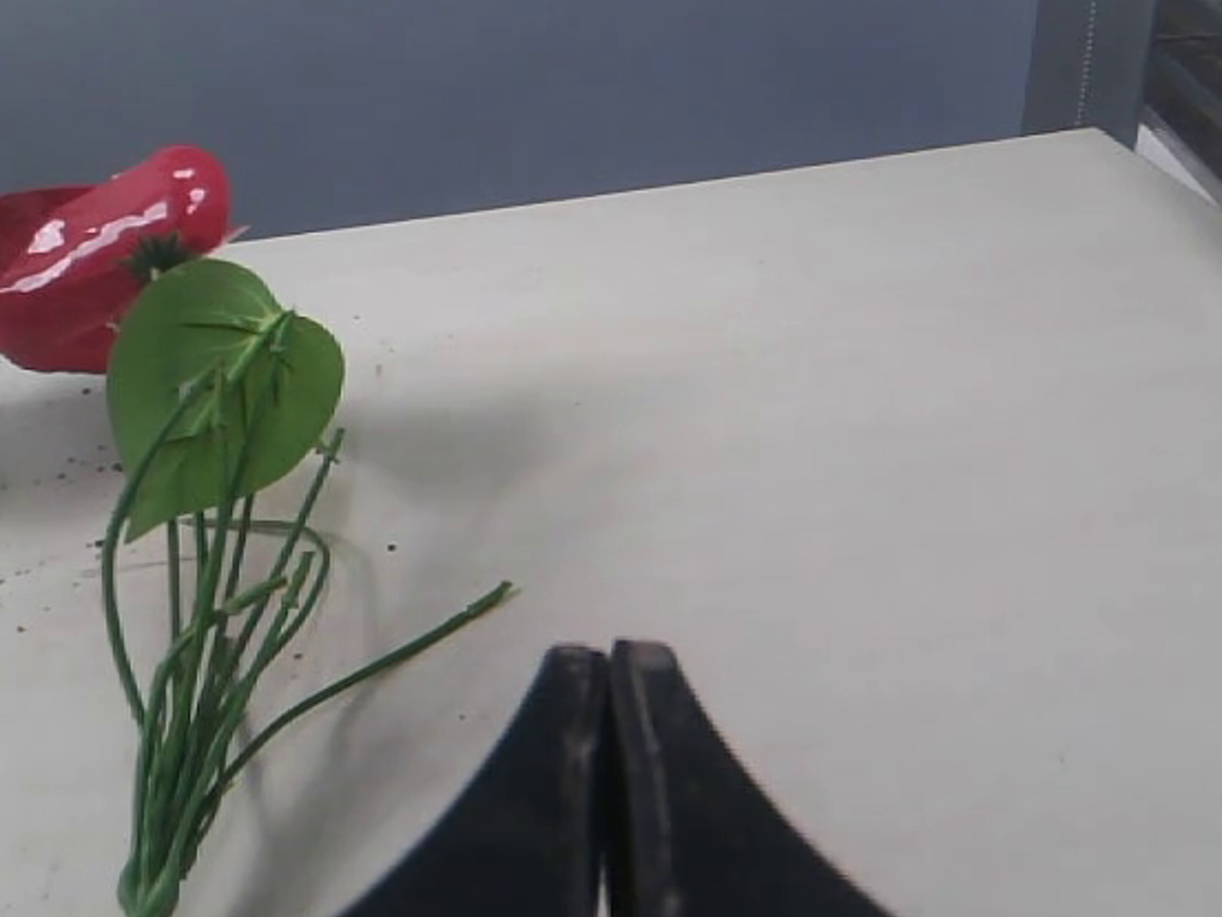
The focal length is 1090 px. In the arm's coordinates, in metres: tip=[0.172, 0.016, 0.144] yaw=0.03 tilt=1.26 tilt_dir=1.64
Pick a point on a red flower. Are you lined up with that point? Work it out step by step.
Red flower: pixel (89, 244)
Spot straight below the gripper: below the picture
Offset right in the picture ~ -0.207 m
Offset up in the picture ~ 0.296 m
Picture right, in the arm's axes = (cos(yaw), sin(yaw)) = (cos(0.03), sin(0.03)) = (1.000, 0.030)
Picture up, in the arm's axes = (-sin(yaw), cos(yaw)) = (-0.030, 1.000)
Move = offset right * picture right + offset up * picture up = -0.207 * (1.000, 0.030) + 0.296 * (-0.030, 1.000) = (-0.216, 0.290) m
Target = tip + move = (0.172, 0.016) + (-0.216, 0.290) = (-0.044, 0.306) m
Distance to move = sqrt((-0.216)**2 + 0.290**2) = 0.362 m
Lined up (within 0.02 m)? 0.362 >= 0.02, so no
